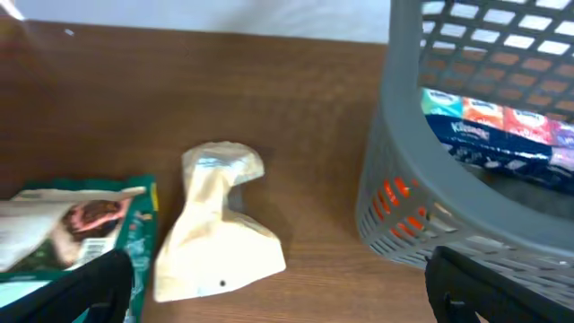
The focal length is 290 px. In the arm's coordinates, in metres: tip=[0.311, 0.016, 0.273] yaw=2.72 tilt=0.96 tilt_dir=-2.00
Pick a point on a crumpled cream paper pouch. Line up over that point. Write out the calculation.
Crumpled cream paper pouch: at (220, 238)
Spot straight below the gripper: (282, 306)
Error right in the picture ≈ -0.073 m
Error up in the picture ≈ 0.067 m
Picture right, in the arm's axes = (cos(yaw), sin(yaw)) = (cos(2.72), sin(2.72)) = (-0.912, 0.409)
Picture up, in the arm's axes = (-sin(yaw), cos(yaw)) = (-0.409, -0.912)
Move = error right * picture right + error up * picture up = -0.073 * (-0.912, 0.409) + 0.067 * (-0.409, -0.912) = (0.039, -0.091) m
New position = tip + move = (0.311, 0.016) + (0.039, -0.091) = (0.350, -0.075) m
Length of the move = sqrt(0.039^2 + (-0.091)^2) = 0.099 m
Lined up to begin with (within 0.02 m)? 0.099 >= 0.02, so no
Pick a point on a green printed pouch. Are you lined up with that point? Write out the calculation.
Green printed pouch: at (81, 223)
Spot straight below the gripper: (282, 306)
Error right in the picture ≈ -0.222 m
Error up in the picture ≈ 0.076 m
Picture right, in the arm's axes = (cos(yaw), sin(yaw)) = (cos(2.72), sin(2.72)) = (-0.912, 0.409)
Picture up, in the arm's axes = (-sin(yaw), cos(yaw)) = (-0.409, -0.912)
Move = error right * picture right + error up * picture up = -0.222 * (-0.912, 0.409) + 0.076 * (-0.409, -0.912) = (0.171, -0.160) m
New position = tip + move = (0.311, 0.016) + (0.171, -0.160) = (0.482, -0.144) m
Length of the move = sqrt(0.171^2 + (-0.160)^2) = 0.234 m
Lined up (within 0.02 m)? 0.234 >= 0.02, so no
